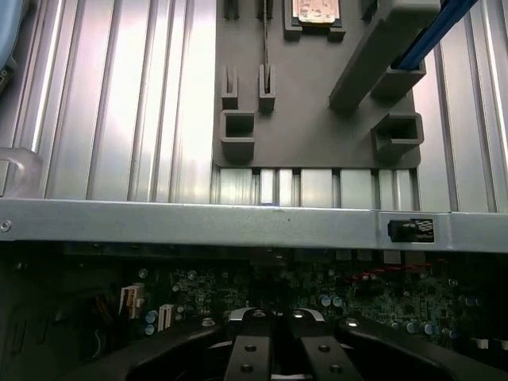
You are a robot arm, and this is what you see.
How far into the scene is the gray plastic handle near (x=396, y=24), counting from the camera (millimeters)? 206
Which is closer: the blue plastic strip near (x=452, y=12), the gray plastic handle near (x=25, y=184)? gray plastic handle
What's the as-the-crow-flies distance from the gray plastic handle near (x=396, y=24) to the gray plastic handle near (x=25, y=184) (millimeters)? 246
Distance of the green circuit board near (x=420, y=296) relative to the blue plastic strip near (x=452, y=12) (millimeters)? 230
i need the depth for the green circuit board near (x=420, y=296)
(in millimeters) 273
